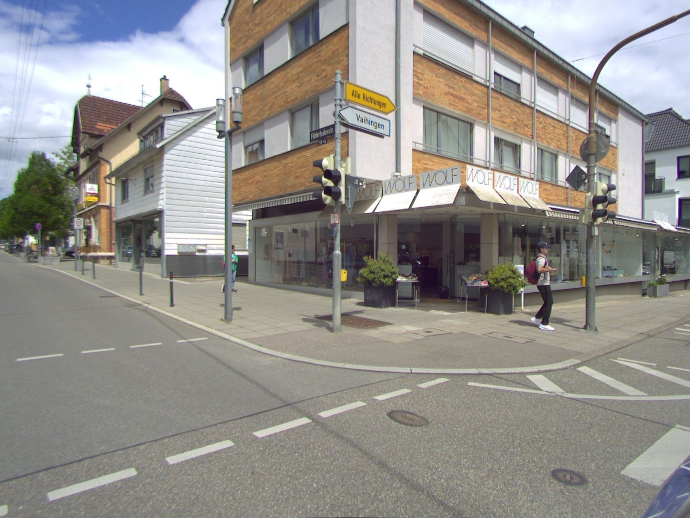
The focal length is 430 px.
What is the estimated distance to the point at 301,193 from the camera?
43.5 ft

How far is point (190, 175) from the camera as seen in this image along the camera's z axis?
20654 millimetres

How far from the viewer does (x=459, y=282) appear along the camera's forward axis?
42.9 ft

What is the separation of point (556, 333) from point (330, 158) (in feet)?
18.1

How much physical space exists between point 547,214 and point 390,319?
6703mm

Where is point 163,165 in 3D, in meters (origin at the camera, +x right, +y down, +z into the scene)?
(-8.42, -4.16, 19.91)

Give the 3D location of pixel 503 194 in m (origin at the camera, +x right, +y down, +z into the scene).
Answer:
(3.84, -1.50, 10.26)

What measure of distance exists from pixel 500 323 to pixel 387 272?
299 cm

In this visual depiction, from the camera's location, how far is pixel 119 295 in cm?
1367

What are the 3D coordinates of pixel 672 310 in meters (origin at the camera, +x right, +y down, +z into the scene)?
(9.85, 1.48, 12.76)

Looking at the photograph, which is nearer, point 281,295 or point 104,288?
point 281,295

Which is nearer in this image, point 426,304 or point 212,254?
point 426,304

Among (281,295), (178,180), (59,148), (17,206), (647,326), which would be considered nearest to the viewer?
(647,326)

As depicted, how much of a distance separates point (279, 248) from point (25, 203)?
1080 inches

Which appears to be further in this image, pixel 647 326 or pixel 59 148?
pixel 59 148

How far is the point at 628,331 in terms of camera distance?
9.00 meters

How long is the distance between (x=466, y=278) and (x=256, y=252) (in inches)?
369

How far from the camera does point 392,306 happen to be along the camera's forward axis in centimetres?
1109

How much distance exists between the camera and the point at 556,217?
13654 mm

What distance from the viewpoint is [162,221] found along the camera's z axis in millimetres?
19956

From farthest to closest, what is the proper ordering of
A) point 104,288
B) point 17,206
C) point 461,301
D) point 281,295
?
1. point 17,206
2. point 104,288
3. point 281,295
4. point 461,301

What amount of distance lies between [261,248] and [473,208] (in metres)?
9.58

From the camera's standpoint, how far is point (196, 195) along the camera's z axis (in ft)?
68.3
